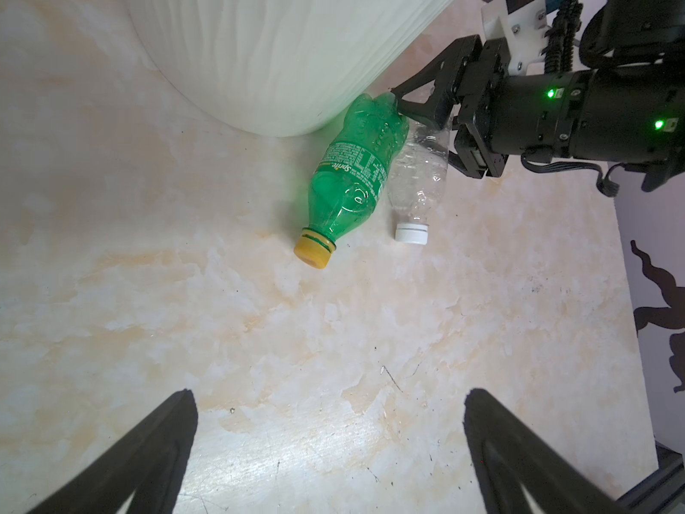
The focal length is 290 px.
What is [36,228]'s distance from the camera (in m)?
0.18

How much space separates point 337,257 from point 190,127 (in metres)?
0.17

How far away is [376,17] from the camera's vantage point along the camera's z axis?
141 mm

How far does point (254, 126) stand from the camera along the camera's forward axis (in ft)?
0.79

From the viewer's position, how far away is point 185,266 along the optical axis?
0.22 m

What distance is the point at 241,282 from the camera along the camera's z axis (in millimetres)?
240

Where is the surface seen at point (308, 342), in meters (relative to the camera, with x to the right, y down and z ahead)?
(-0.032, 0.071, 0.262)

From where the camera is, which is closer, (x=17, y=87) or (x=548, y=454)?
(x=548, y=454)

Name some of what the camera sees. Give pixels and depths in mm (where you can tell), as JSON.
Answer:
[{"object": "clear bottle", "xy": [418, 178]}, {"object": "green bottle", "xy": [351, 178], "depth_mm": 227}, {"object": "cream ribbed bin", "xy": [289, 67], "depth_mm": 170}]

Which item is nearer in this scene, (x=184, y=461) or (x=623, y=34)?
(x=184, y=461)

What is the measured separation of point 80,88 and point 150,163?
0.07 m

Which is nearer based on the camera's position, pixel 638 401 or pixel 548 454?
pixel 548 454

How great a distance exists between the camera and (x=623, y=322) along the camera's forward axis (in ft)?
1.69

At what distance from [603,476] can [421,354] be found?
1.213 ft

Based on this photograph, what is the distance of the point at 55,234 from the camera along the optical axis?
0.612ft

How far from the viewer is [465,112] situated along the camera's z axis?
0.22 m

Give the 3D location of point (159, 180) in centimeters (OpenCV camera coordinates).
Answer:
(-14.6, -5.7, 21.8)

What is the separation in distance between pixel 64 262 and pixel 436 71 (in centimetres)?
31.7
